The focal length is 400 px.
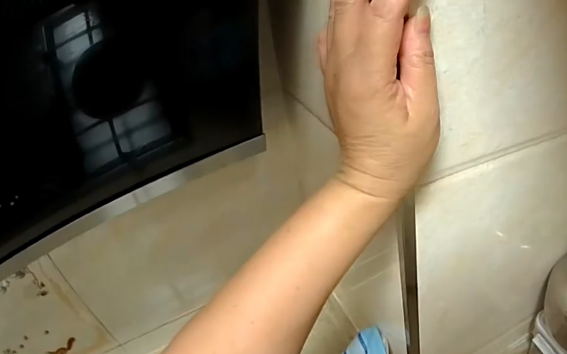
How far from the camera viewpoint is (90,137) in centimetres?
79.5

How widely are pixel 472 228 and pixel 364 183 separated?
14.8cm

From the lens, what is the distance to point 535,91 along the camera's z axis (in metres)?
0.25

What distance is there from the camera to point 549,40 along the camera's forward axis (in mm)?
233

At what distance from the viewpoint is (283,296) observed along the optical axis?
0.701 ft

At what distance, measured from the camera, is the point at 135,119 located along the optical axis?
0.83 m

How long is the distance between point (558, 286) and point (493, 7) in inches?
12.94

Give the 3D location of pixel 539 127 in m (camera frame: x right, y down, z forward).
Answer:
(0.204, -0.047, 0.275)

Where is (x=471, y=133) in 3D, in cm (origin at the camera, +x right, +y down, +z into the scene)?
(12.9, -3.3, 25.5)

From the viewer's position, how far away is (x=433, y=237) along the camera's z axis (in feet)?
0.97

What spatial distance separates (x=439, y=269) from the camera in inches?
12.64

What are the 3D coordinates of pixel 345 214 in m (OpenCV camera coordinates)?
(0.035, 0.021, 0.222)

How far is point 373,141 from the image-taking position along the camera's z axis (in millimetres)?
208

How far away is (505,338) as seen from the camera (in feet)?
1.46
